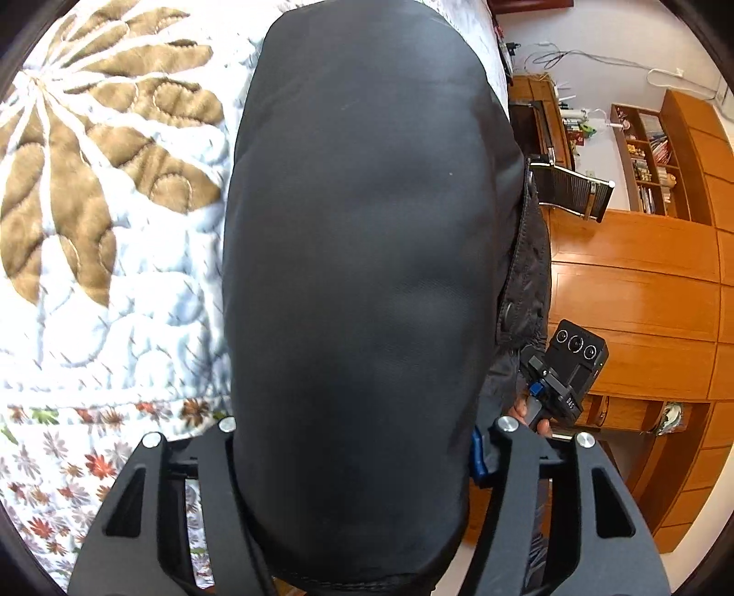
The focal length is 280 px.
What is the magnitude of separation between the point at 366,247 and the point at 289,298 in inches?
0.88

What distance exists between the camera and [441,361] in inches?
2.75

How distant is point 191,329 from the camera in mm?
103

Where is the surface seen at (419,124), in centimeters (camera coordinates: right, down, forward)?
(1.4, -4.8, 6.5)

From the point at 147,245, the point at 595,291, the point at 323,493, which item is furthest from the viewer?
the point at 595,291

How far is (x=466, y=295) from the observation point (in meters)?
0.072

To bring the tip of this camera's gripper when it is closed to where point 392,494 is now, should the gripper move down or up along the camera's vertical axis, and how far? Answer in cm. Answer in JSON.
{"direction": "down", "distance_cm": 1.8}

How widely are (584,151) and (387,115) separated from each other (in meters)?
2.775

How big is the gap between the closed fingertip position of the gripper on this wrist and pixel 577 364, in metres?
0.267

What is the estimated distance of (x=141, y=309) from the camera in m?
0.083

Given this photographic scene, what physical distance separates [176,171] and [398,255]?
0.337 feet

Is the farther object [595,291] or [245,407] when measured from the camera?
[595,291]

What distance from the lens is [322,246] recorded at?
0.066 metres

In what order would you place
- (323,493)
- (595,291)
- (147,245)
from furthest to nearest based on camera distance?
(595,291)
(147,245)
(323,493)

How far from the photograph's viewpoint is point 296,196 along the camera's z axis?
0.067 meters

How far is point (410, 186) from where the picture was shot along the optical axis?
66 mm

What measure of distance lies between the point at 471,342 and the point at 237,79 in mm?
167

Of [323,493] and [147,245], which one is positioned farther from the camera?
[147,245]

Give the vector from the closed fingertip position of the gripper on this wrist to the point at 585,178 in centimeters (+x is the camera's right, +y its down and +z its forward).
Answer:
(91.4, -55.5, 71.0)

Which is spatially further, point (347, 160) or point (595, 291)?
point (595, 291)

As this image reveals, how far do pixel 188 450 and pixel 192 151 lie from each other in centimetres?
12.1

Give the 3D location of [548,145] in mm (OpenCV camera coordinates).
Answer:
(779, -679, 900)

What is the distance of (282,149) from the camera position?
0.070 meters

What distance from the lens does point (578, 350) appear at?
25.8 centimetres

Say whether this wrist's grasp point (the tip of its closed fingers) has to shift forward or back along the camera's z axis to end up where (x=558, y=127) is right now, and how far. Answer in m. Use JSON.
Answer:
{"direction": "forward", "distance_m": 1.179}

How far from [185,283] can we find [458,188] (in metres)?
0.108

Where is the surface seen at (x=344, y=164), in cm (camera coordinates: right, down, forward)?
(-0.6, -3.5, 6.5)
